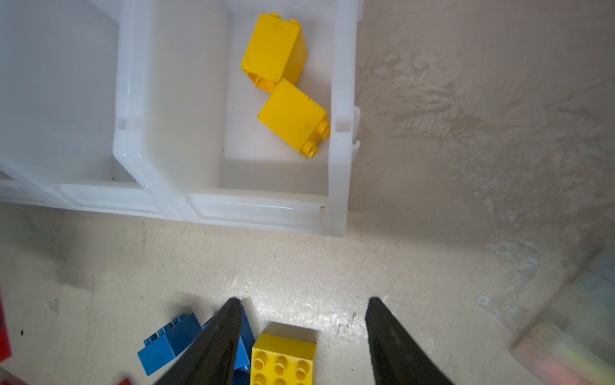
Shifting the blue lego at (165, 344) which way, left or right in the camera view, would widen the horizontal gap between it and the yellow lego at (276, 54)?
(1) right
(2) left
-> (2) left
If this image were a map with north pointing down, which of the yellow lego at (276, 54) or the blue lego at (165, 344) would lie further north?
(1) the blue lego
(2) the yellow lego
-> (1) the blue lego
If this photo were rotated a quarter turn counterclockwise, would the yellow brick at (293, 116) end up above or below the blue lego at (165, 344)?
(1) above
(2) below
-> (1) above
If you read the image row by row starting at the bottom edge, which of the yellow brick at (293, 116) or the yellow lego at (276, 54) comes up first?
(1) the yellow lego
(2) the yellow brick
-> (2) the yellow brick
